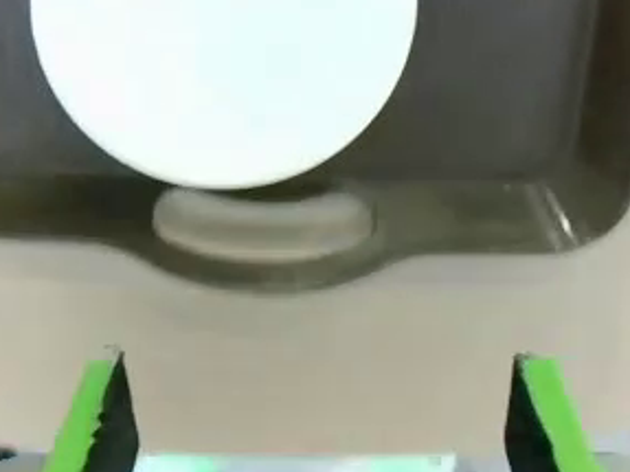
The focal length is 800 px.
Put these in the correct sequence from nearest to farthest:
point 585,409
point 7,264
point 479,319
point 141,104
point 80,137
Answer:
point 141,104 → point 80,137 → point 7,264 → point 479,319 → point 585,409

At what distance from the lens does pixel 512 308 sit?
348 millimetres

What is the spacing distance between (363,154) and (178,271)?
0.272 feet

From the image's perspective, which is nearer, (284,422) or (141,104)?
(141,104)

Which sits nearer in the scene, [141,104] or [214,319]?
[141,104]

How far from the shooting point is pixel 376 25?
0.22 m

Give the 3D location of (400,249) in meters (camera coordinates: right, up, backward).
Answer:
(0.032, -0.005, -0.300)

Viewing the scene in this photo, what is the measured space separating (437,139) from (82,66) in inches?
5.64

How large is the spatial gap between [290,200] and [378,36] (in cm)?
10.4

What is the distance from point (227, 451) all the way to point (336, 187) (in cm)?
14.6

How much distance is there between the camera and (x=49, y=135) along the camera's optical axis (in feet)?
0.95

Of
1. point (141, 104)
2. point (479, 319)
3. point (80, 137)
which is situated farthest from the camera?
point (479, 319)

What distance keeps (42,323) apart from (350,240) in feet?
0.46

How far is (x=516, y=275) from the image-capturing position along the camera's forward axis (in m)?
0.34

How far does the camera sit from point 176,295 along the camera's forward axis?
330 millimetres

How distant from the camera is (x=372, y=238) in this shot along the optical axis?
0.993 ft

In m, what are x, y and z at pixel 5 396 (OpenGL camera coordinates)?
(-0.144, -0.077, -0.349)

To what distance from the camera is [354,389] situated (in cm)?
36.1

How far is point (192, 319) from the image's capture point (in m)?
0.34

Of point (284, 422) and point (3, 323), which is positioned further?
point (284, 422)

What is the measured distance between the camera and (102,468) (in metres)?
0.12

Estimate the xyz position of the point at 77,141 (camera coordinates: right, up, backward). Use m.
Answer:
(-0.091, 0.035, -0.293)

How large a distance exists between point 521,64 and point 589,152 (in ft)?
0.15
